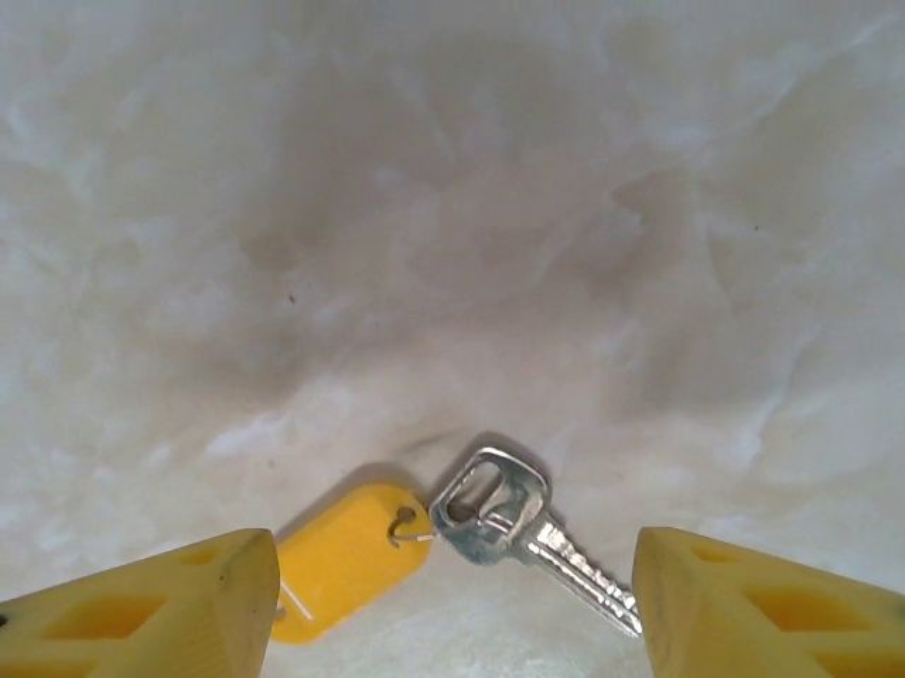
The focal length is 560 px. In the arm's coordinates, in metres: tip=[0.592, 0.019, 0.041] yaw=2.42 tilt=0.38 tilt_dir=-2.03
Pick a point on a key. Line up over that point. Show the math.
Key: pixel (494, 506)
Spot straight below the gripper: (468, 497)
Error right in the image ~ 0.006 m
Error up in the image ~ -0.002 m
Image right, in the arm's axes = (cos(yaw), sin(yaw)) = (cos(2.42), sin(2.42)) = (-0.751, 0.661)
Image up, in the arm's axes = (-sin(yaw), cos(yaw)) = (-0.661, -0.751)
Move = error right * image right + error up * image up = 0.006 * (-0.751, 0.661) + (-0.002) * (-0.661, -0.751) = (-0.003, 0.005) m
New position = tip + move = (0.592, 0.019) + (-0.003, 0.005) = (0.589, 0.024) m
Distance to move = sqrt((-0.003)**2 + 0.005**2) = 0.006 m
Lined up before the move (within 0.02 m)? 0.006 < 0.02, so yes
